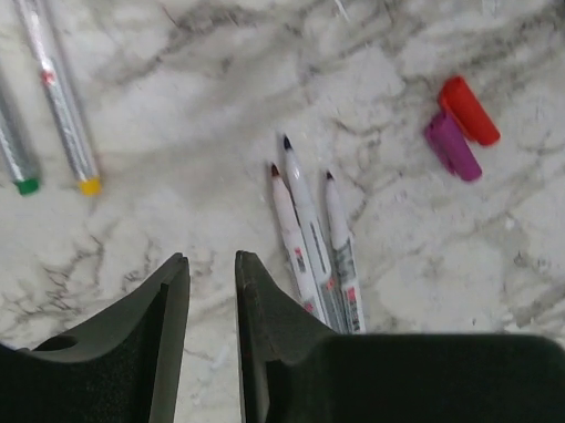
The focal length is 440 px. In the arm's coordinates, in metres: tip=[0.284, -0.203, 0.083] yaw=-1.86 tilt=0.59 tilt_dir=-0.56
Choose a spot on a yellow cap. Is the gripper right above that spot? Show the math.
Yellow cap: pixel (91, 187)
Spot straight below the gripper: (191, 203)
Error right in the image ≈ -0.046 m
Error up in the image ≈ 0.014 m
Image right, in the arm's axes = (cos(yaw), sin(yaw)) = (cos(-1.86), sin(-1.86)) = (-0.285, -0.958)
Image up, in the arm's axes = (-sin(yaw), cos(yaw)) = (0.958, -0.285)
Move = error right · image right + error up · image up = -0.046 · (-0.285, -0.958) + 0.014 · (0.958, -0.285) = (0.027, 0.040) m
Goal = tip + move = (0.284, -0.203) + (0.027, 0.040) = (0.311, -0.163) m
Length of the move = √(0.027² + 0.040²) = 0.048 m
Lined up (within 0.02 m)? 0.048 ≥ 0.02, so no
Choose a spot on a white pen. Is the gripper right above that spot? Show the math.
White pen: pixel (342, 239)
Spot straight below the gripper: (191, 203)
Error right in the image ≈ 0.079 m
Error up in the image ≈ -0.023 m
Image right, in the arm's axes = (cos(yaw), sin(yaw)) = (cos(-1.86), sin(-1.86)) = (-0.285, -0.958)
Image up, in the arm's axes = (-sin(yaw), cos(yaw)) = (0.958, -0.285)
Move = error right · image right + error up · image up = 0.079 · (-0.285, -0.958) + (-0.023) · (0.958, -0.285) = (-0.045, -0.069) m
Goal = tip + move = (0.284, -0.203) + (-0.045, -0.069) = (0.239, -0.272) m
Length of the move = √((-0.045)² + (-0.069)²) = 0.082 m
Lined up (within 0.02 m)? 0.082 ≥ 0.02, so no
